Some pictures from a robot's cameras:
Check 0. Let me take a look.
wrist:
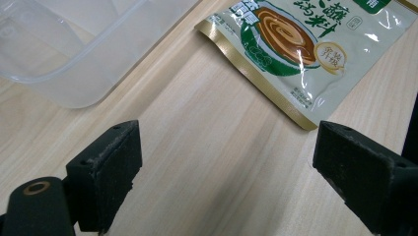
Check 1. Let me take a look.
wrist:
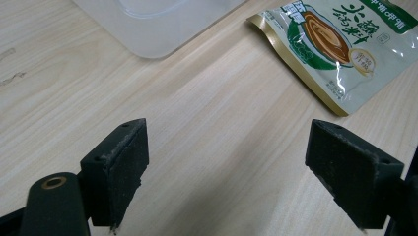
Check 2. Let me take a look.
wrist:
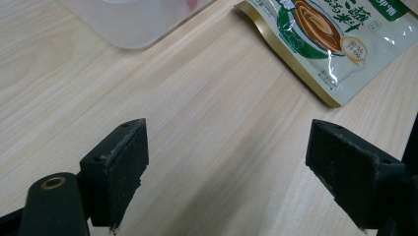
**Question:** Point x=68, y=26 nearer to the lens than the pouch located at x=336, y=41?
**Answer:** Yes

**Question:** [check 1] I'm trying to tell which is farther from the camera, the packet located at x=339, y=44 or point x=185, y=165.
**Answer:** packet located at x=339, y=44

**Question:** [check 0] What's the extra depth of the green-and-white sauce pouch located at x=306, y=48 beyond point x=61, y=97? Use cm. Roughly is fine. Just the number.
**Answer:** 5

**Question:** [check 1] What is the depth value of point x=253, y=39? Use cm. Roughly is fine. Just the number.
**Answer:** 20

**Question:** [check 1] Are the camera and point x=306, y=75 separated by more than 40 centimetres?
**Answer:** No

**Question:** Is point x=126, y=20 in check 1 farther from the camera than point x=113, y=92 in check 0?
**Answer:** No

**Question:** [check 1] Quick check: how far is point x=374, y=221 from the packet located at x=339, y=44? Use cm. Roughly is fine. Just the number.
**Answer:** 18

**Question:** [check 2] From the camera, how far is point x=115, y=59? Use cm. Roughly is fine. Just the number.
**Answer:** 16

